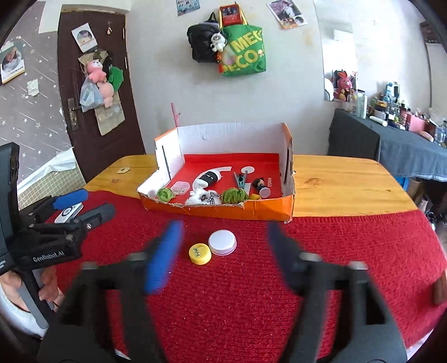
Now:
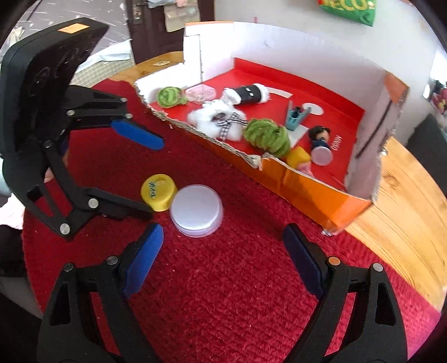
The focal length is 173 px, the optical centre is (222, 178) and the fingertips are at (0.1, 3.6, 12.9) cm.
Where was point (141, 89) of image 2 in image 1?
[146, 194]
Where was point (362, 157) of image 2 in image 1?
[286, 181]
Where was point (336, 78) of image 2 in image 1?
[253, 143]
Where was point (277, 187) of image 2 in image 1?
[252, 214]
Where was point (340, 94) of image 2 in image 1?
[259, 152]
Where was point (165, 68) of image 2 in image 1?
[149, 177]
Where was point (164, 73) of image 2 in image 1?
[150, 180]
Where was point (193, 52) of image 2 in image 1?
[162, 160]
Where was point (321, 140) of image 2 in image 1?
[260, 185]
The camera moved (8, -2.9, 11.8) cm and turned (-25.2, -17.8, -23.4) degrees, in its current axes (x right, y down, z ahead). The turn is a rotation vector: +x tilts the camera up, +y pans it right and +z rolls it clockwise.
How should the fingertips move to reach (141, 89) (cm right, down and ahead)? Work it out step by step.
In image 1: (146, 194)
Lens distortion: too large to triangulate
Depth by eye ≈ 19.5 cm
Right of the camera ≈ -11.0 cm
Down from the camera ≈ -12.1 cm
Offset = (right, down, depth) - fingertips = (-11.0, -12.1, 19.5) - (0.1, 3.6, 12.9) = (-11.1, -15.7, 6.6) cm
Would closing now pinch that exact spot? no
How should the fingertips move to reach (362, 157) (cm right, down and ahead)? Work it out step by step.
In image 1: (286, 181)
Lens distortion: too large to triangulate
Depth by eye ≈ 14.3 cm
Right of the camera ≈ 15.4 cm
Down from the camera ≈ -2.2 cm
Offset = (right, down, depth) - fingertips = (15.4, -2.2, 14.3) - (0.1, 3.6, 12.9) = (15.3, -5.8, 1.4) cm
Would closing now pinch that exact spot? no
